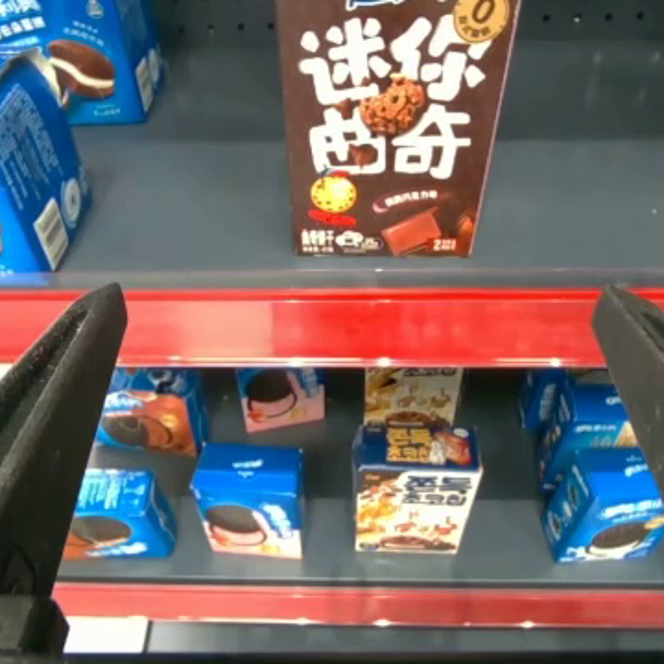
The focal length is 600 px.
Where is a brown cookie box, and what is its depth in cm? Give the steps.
Position in the image: (391, 83)
Edge pixels: (286, 128), (495, 128)
Span in the image = 495 - 286 = 209 px
Actual span: about 8.9 cm
Distance from the camera = focal length * actual span / span in the image = 600 * 8.9 / 209 = 25.6 cm
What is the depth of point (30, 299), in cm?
28.8
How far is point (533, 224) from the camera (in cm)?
31.8
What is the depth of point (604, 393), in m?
0.569
